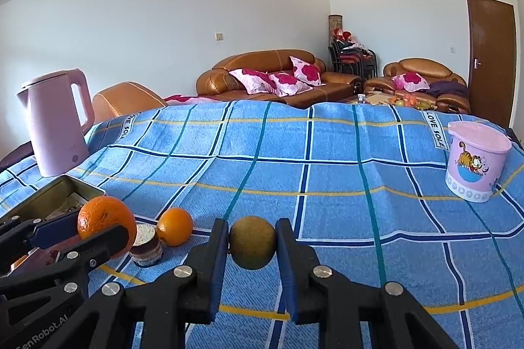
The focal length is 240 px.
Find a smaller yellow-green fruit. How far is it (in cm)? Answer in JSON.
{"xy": [251, 242], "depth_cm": 10.6}
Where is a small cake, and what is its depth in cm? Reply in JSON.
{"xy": [146, 245], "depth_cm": 19.1}
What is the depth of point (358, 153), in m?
0.339
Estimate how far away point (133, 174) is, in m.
0.370
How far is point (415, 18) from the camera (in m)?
2.627
